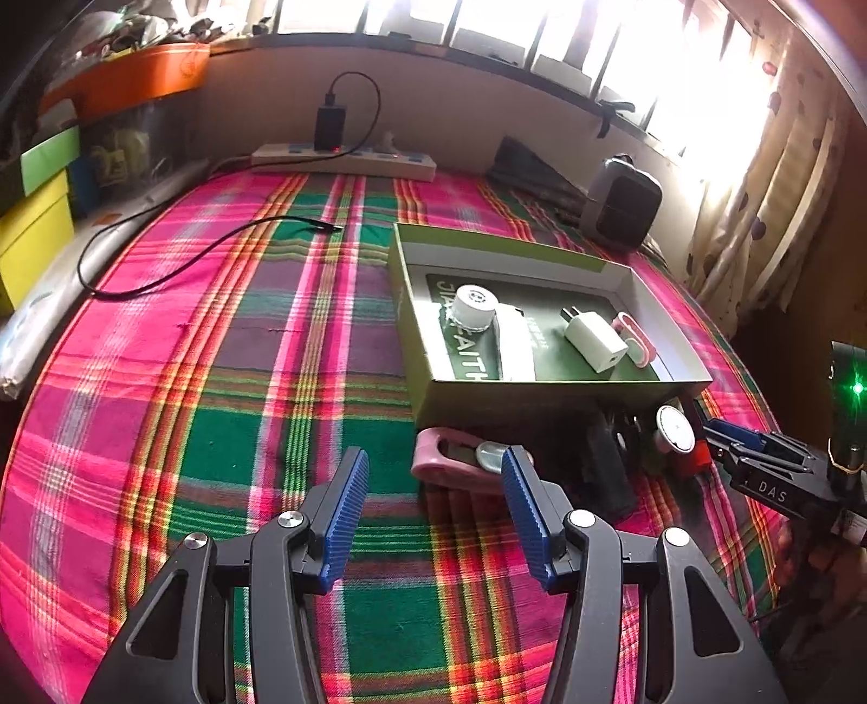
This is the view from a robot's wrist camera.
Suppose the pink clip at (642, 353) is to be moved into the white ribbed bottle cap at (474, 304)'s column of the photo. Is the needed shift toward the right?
no
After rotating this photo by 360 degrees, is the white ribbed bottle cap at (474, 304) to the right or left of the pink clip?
left
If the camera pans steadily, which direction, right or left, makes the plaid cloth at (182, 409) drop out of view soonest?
right
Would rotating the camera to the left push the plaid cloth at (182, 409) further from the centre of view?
no
